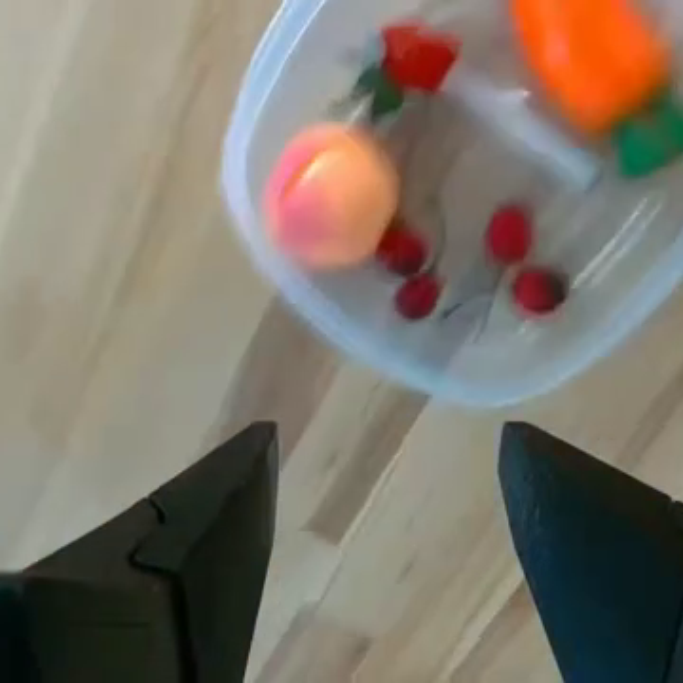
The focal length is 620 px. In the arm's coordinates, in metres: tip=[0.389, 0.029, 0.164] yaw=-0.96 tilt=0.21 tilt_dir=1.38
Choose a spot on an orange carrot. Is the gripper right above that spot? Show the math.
Orange carrot: at (592, 46)
Spot straight below the gripper: (425, 317)
Offset right in the image ≈ 0.056 m
Offset up in the image ≈ 0.099 m
Image right, in the arm's axes = (cos(yaw), sin(yaw)) = (cos(-0.96), sin(-0.96)) = (0.574, -0.819)
Image up, in the arm's axes = (-sin(yaw), cos(yaw)) = (0.819, 0.574)
Move = offset right × image right + offset up × image up = 0.056 × (0.574, -0.819) + 0.099 × (0.819, 0.574) = (0.113, 0.011) m
Target = tip + move = (0.389, 0.029) + (0.113, 0.011) = (0.502, 0.040) m
Distance to move = √(0.113² + 0.011²) = 0.114 m
Lined up (within 0.02 m)? 0.114 ≥ 0.02, so no
